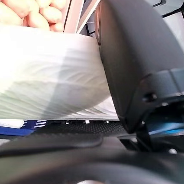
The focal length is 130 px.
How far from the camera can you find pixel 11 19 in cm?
32.3

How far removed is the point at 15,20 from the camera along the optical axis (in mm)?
338

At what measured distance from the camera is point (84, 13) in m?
0.554

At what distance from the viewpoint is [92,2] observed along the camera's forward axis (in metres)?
0.546

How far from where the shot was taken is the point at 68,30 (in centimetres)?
49.9

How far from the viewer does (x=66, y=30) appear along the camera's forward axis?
501mm

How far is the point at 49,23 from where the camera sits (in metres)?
0.458
